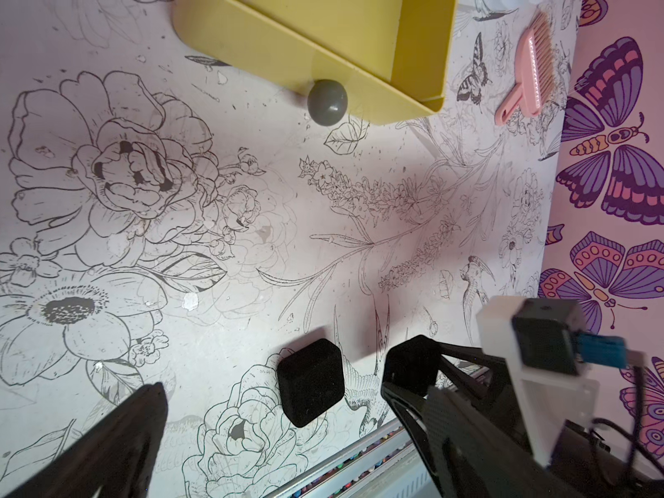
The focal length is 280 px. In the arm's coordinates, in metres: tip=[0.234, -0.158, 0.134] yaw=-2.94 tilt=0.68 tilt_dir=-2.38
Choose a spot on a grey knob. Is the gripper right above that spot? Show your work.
Grey knob: at (328, 101)
Going straight down, the gripper lands at: (197, 301)
Error right in the picture ≈ 0.079 m
Error up in the picture ≈ 0.127 m
Picture right, in the arm's axes = (cos(yaw), sin(yaw)) = (cos(-2.94), sin(-2.94)) = (-0.980, -0.200)
Picture up, in the arm's axes = (-sin(yaw), cos(yaw)) = (0.200, -0.980)
Move = error right × picture right + error up × picture up = 0.079 × (-0.980, -0.200) + 0.127 × (0.200, -0.980) = (-0.052, -0.140) m
Goal = tip + move = (0.234, -0.158) + (-0.052, -0.140) = (0.182, -0.298) m
Distance to move = √((-0.052)² + (-0.140)²) = 0.149 m
Lined up (within 0.02 m)? 0.149 ≥ 0.02, so no
